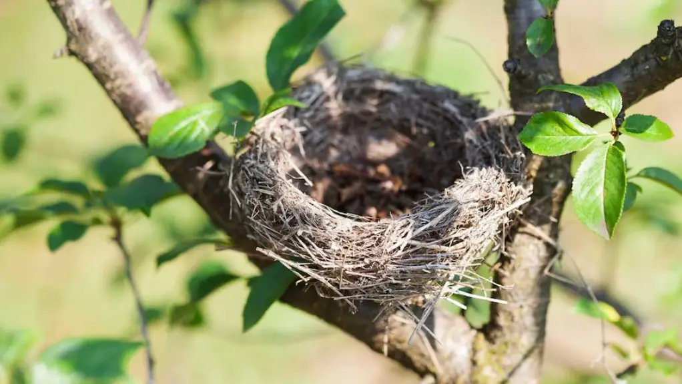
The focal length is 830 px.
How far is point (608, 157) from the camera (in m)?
0.377
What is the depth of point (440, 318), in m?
0.493
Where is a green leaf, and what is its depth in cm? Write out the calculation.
Pixel: (600, 189)
Edge pixels: (596, 233), (606, 144)
Size in pixels = √((606 - 596)² + (233 - 144)²) = 90 px
Real size ≈ 4.0 cm
Depth = focal length · real size / size in pixels = 830 · 4.0 / 90 = 36.9 cm
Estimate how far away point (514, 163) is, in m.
0.451
